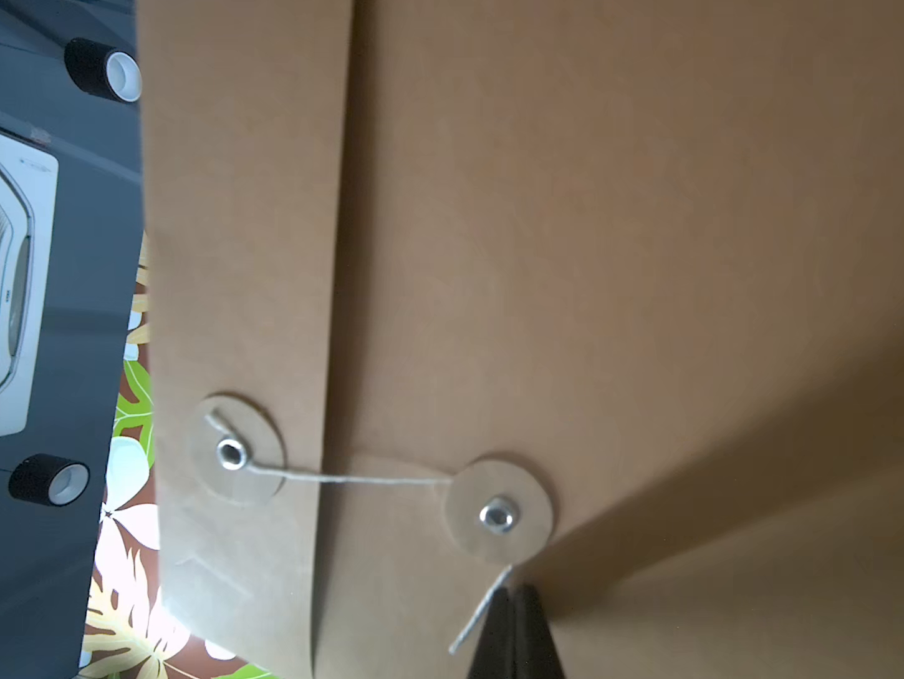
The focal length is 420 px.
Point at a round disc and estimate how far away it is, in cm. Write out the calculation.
Position in the image: (490, 478)
Edge pixels: (448, 492), (550, 533)
Size in pixels = sqrt((550 - 448)**2 + (533 - 492)**2) = 110 px
True size ~ 2.3 cm
Depth = focal length * true size / size in pixels = 420 * 2.3 / 110 = 8.8 cm
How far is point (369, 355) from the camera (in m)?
0.084
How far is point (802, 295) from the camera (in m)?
0.064
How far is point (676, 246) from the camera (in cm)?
6.5
